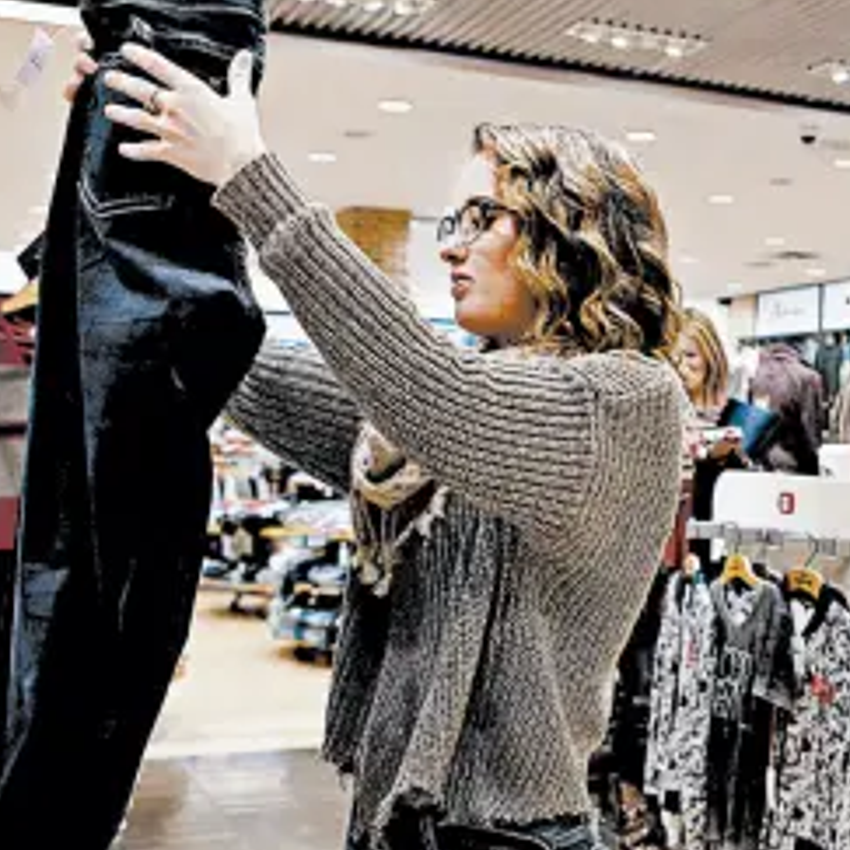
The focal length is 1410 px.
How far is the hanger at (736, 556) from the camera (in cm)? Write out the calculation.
Endpoints: (738, 526), (735, 585)
Actual size ≈ 13.6 cm
Size in pixels = √((738 − 735)² + (585 − 526)²) = 59 px
Distance = focal length × actual size ÷ size in pixels = 1410 × 13.6 ÷ 59 = 325.0 cm
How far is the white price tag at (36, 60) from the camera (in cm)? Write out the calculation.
Endpoints: (46, 31), (20, 85)
Actual size ≈ 4.0 cm
Size in pixels = √((46 − 20)² + (85 − 31)²) = 60 px
Distance = focal length × actual size ÷ size in pixels = 1410 × 4.0 ÷ 60 = 94.0 cm
